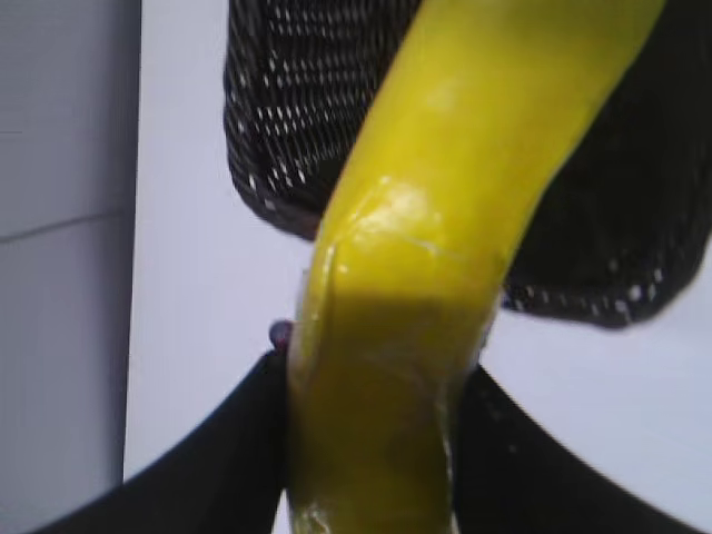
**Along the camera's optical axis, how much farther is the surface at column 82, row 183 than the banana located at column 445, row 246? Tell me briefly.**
It's 317mm farther away.

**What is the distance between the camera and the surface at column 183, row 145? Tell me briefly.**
Its depth is about 343mm.

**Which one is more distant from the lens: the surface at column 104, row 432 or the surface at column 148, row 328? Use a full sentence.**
The surface at column 104, row 432 is the more distant one.

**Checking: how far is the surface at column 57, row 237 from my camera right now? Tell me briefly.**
Around 422mm.

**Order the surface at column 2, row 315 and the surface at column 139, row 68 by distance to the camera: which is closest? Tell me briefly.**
Going with the surface at column 139, row 68.

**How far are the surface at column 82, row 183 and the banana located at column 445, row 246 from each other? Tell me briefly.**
About 386mm.

